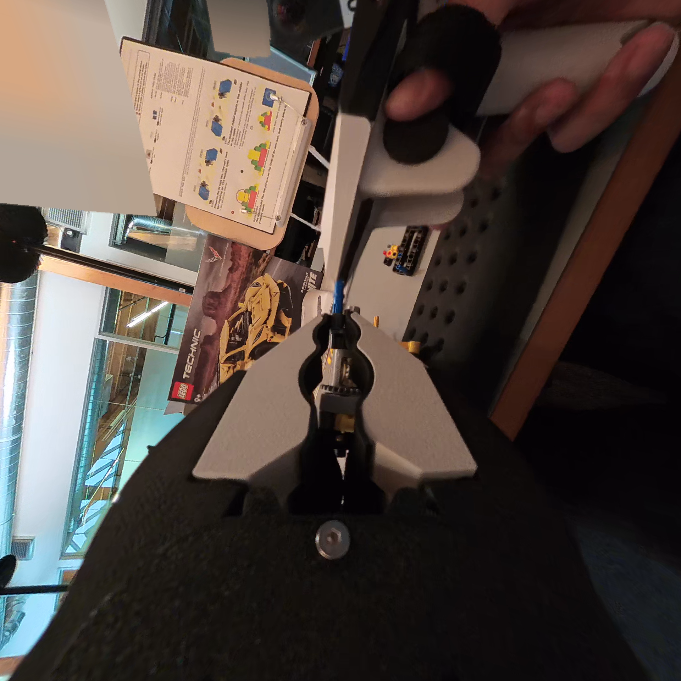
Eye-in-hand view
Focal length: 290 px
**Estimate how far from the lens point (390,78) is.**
4.4 in

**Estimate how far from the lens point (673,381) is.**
6.4 in

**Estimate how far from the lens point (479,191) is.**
8.3 in

